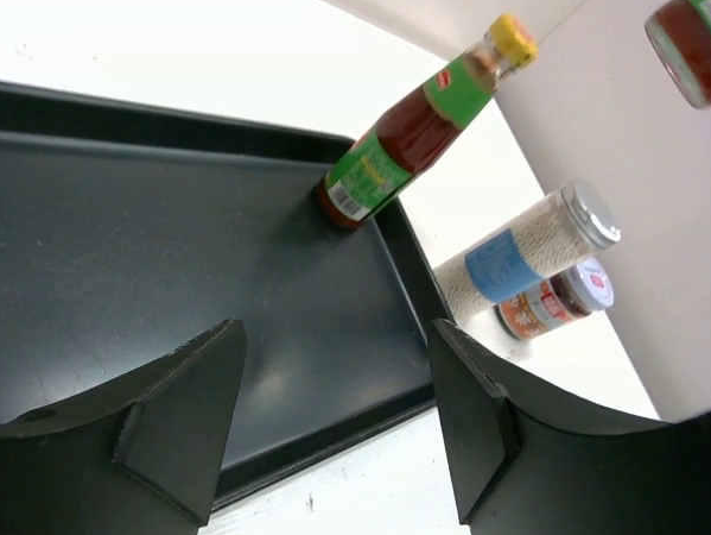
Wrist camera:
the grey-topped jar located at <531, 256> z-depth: 36.4cm.
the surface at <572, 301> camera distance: 42.6cm.
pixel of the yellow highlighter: Not visible.
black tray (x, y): <121, 262>
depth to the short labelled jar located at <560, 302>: 43.1cm.
